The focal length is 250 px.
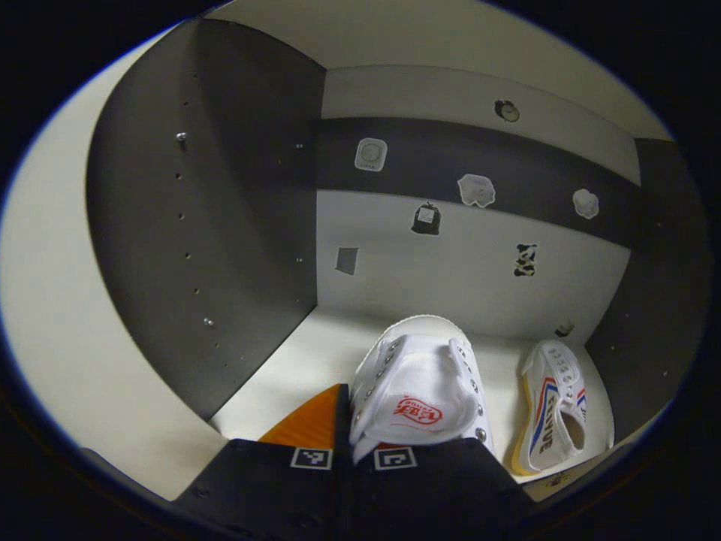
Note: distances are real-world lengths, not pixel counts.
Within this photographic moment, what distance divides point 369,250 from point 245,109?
0.243 m

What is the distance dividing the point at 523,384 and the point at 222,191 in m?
0.410

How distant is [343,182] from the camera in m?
0.287

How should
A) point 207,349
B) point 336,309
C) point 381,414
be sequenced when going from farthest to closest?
point 336,309 > point 207,349 > point 381,414

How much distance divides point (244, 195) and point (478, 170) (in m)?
0.250

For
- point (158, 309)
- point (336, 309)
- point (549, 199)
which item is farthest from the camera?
point (336, 309)

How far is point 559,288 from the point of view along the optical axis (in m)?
0.258

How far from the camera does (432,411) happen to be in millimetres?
90

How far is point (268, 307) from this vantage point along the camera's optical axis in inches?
9.86

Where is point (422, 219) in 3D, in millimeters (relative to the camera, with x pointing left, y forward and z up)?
(-76, 283, 71)

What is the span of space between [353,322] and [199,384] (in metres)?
0.248

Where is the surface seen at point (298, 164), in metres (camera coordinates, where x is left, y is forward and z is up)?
(0.070, 0.244, 0.138)

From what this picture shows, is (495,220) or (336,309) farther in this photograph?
(336,309)

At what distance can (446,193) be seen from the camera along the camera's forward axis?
260mm

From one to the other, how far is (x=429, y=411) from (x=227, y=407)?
0.698ft

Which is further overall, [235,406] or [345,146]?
[345,146]

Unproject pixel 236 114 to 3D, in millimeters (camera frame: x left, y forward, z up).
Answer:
(94, 130, 138)

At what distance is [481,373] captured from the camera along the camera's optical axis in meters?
0.262

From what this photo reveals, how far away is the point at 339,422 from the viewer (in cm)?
9.2

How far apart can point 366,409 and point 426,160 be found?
278 millimetres

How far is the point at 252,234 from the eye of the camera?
20.1 cm

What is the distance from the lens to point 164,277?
0.115 metres

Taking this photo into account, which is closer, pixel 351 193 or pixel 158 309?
pixel 158 309
